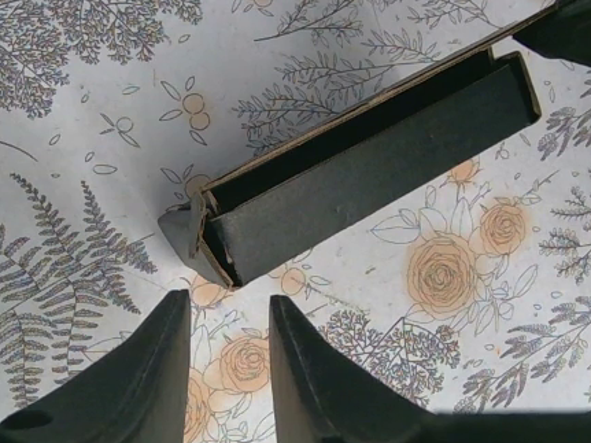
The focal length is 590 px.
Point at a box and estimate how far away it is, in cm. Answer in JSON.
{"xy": [364, 170], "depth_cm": 19.1}
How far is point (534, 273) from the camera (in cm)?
30.4
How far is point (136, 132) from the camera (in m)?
0.253
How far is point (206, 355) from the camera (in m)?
0.263
